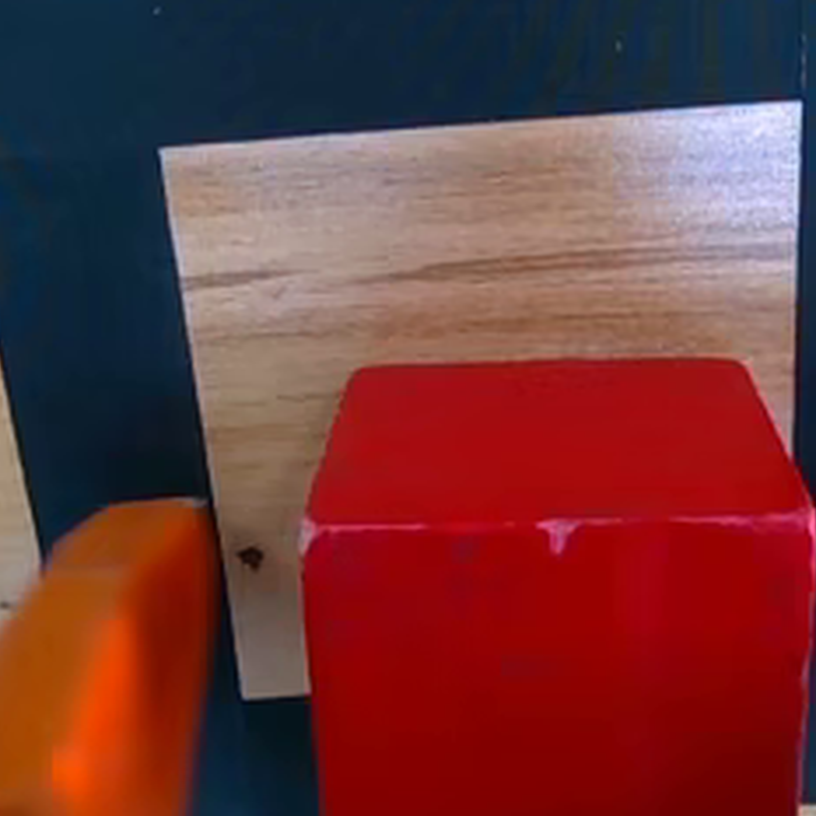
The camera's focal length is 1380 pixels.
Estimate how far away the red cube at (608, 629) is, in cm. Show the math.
True size: about 4.0 cm
Edge pixels: (307, 640), (811, 622)
Size in pixels = sqrt((811 - 307)^2 + (640 - 622)^2) = 504 px
Distance from the camera = focal length * true size / size in pixels = 1380 * 4.0 / 504 = 11.0 cm
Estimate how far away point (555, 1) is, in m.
0.13
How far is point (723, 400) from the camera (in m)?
0.13
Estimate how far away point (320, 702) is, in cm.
11.2
